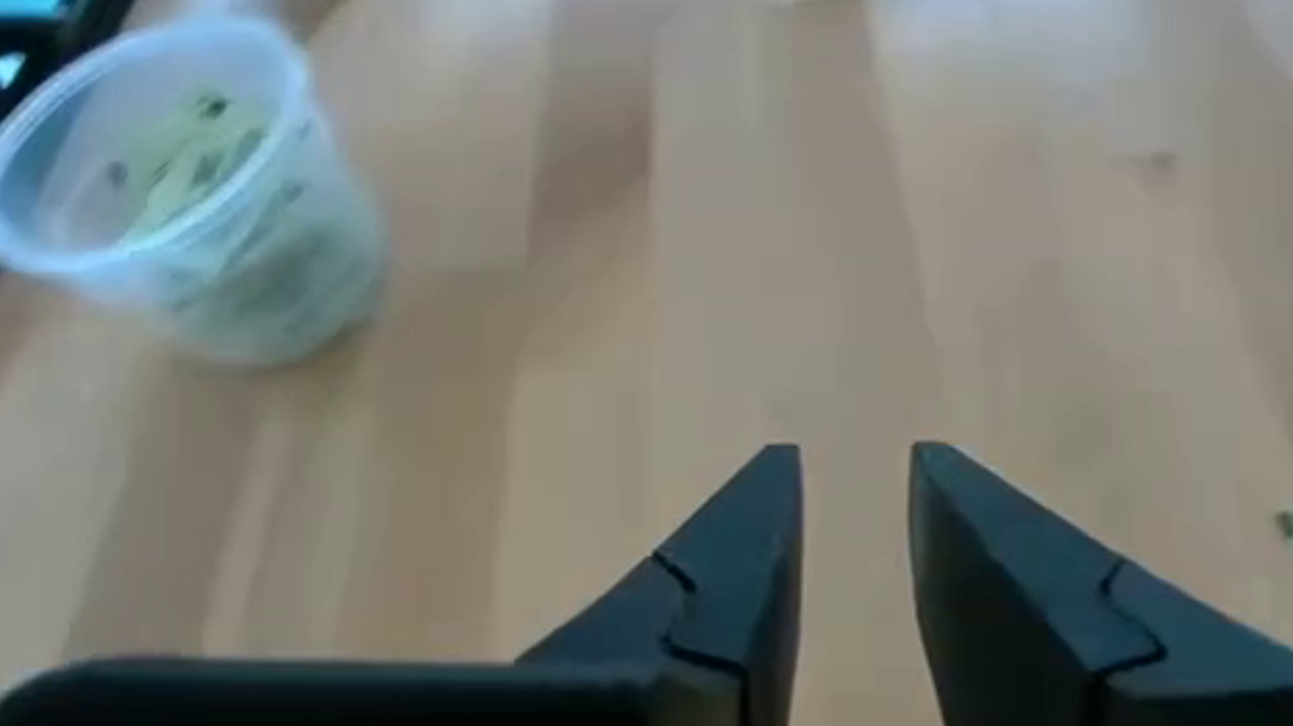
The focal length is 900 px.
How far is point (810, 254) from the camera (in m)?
0.315
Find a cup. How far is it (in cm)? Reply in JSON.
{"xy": [165, 193], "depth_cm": 28.4}
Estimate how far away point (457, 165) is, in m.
0.367
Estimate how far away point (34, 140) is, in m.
0.286
